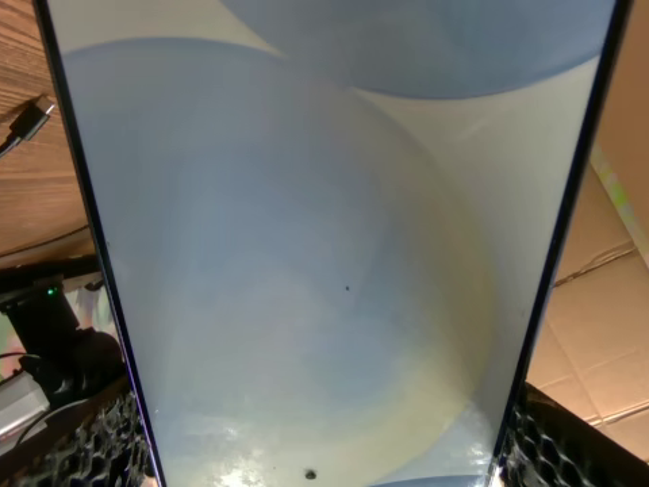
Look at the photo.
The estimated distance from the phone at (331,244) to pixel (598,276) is 98.2 cm.
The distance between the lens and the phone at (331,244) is 7.3 cm.
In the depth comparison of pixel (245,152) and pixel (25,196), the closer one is pixel (245,152).
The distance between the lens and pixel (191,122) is 6.7 cm.
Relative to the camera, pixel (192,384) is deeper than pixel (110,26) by 2.5 cm.
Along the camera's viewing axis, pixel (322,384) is 8.5 cm out.
